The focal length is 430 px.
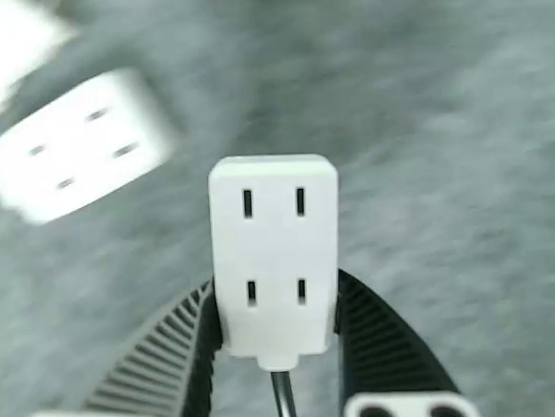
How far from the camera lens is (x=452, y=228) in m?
0.155

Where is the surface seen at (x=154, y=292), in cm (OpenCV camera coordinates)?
(-4.4, 3.0, 15.3)

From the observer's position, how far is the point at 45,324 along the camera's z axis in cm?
16.3

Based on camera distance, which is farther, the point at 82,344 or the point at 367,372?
the point at 82,344

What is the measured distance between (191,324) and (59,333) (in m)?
0.095

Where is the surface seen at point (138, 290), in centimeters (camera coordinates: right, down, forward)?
(-4.9, 2.9, 15.3)

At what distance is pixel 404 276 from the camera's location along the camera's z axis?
0.540 feet

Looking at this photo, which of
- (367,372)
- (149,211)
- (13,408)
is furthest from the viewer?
(13,408)

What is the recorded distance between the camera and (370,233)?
0.158 meters

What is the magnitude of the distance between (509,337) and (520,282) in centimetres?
2.4

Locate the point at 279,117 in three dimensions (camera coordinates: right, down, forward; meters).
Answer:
(0.001, -0.030, 0.143)

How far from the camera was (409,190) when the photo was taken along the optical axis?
0.493 ft

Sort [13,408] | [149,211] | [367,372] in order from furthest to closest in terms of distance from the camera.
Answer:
[13,408] → [149,211] → [367,372]

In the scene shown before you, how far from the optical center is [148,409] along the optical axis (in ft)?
0.248

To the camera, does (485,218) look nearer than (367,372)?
No

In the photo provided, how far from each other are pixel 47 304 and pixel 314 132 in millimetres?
115

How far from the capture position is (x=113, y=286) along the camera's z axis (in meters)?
0.153

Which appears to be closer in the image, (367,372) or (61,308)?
(367,372)

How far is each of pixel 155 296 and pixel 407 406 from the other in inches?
4.07

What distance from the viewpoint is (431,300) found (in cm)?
16.8

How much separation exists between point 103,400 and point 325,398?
0.124 meters

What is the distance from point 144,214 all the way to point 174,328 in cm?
5.2

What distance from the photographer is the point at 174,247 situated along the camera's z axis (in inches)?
5.63
